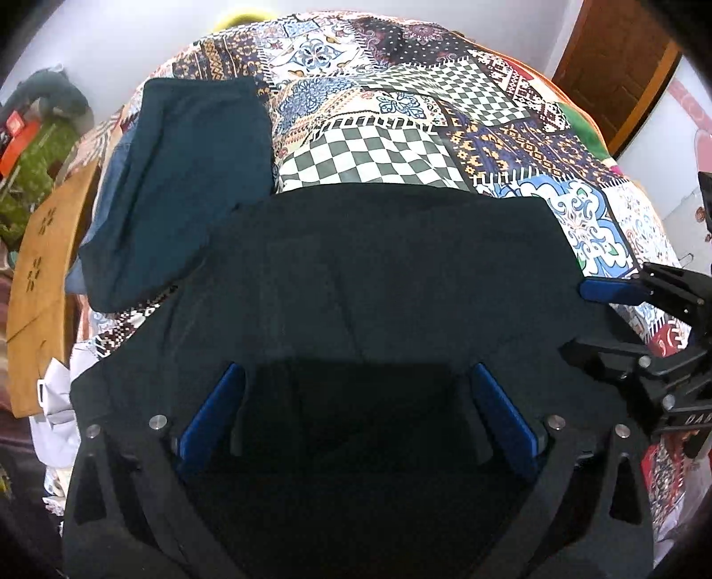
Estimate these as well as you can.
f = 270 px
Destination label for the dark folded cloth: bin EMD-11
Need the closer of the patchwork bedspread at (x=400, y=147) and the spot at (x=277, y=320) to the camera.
spot at (x=277, y=320)
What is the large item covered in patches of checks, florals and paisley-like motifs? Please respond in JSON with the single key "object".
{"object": "patchwork bedspread"}
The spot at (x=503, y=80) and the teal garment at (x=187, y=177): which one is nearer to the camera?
teal garment at (x=187, y=177)
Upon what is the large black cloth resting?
The large black cloth is resting on a colourful patterned cover.
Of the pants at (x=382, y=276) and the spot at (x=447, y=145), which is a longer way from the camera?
spot at (x=447, y=145)
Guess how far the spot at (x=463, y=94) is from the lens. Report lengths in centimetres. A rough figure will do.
32
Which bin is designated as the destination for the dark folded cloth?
Bin EMD-11
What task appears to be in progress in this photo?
The grippers appear to be folding or arranging garments on a bed.
